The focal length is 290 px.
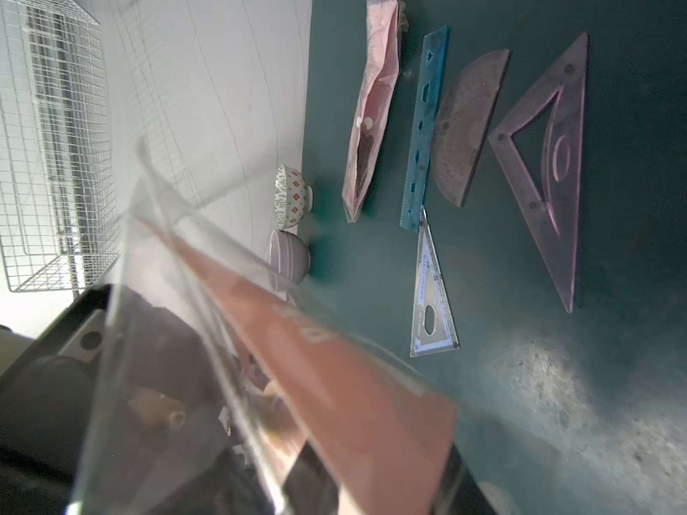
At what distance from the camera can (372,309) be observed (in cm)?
34.4

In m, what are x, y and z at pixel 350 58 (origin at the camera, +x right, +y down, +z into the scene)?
(0.012, -0.258, 0.397)

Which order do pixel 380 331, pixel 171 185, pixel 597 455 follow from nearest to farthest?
pixel 597 455 → pixel 380 331 → pixel 171 185

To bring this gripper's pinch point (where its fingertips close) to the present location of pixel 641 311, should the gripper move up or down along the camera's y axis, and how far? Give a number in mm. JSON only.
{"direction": "up", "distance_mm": 27}

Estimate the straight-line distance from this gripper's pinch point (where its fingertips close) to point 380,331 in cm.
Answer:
23.7

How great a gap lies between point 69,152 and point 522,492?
0.701 m

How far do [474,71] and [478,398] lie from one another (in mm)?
223

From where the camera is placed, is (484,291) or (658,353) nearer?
(658,353)

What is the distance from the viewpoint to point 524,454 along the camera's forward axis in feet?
0.557

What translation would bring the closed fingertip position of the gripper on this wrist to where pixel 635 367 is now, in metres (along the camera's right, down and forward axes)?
(0.123, -0.003, 0.024)

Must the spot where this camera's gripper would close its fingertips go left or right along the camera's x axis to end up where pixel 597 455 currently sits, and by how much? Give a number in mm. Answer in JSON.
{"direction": "right", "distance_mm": 117}

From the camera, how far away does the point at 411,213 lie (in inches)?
10.70

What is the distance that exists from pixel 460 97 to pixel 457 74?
0.018 meters

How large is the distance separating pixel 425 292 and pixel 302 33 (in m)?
0.572

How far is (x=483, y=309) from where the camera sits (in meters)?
0.196

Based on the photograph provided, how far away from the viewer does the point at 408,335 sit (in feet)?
0.912

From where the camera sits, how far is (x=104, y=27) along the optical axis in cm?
48.8

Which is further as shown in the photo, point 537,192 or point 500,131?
point 500,131

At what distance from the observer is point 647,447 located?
0.117m

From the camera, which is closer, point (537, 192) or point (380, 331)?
point (537, 192)

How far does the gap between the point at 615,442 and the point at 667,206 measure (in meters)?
0.104

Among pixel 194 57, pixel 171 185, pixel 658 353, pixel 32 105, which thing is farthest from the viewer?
pixel 171 185

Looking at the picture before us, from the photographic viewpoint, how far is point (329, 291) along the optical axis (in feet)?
1.567

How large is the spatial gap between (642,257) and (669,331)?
0.030 meters

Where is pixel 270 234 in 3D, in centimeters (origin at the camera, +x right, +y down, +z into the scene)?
(-16.7, -5.1, 69.3)

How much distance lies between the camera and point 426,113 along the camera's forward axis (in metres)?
0.251

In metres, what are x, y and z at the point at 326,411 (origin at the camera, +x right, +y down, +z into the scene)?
(-0.003, 0.031, 0.063)
